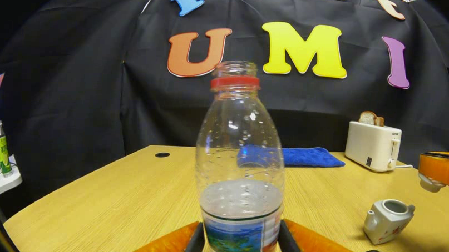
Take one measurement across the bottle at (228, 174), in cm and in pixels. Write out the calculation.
True size ≈ 5.6 cm
Edge pixels: (196, 174), (284, 174)
Apparent size = 284 - 196 = 88 px
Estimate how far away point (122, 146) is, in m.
0.73
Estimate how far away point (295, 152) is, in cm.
58.1
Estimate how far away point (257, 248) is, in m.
0.11
